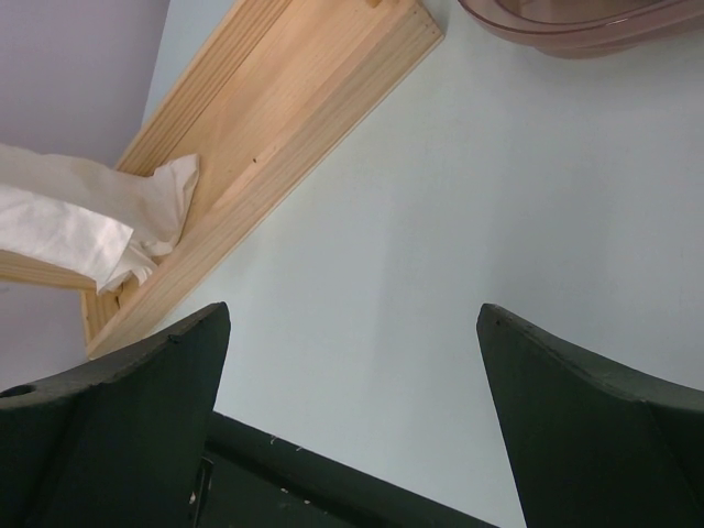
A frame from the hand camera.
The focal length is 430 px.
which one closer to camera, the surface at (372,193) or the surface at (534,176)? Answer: the surface at (534,176)
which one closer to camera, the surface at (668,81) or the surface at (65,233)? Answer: the surface at (668,81)
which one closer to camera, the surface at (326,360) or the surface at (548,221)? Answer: the surface at (548,221)
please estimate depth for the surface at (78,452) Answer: 7.0 cm
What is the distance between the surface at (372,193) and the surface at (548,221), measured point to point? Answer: 15.9 cm
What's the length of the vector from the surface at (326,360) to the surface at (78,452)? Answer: 32.8 cm
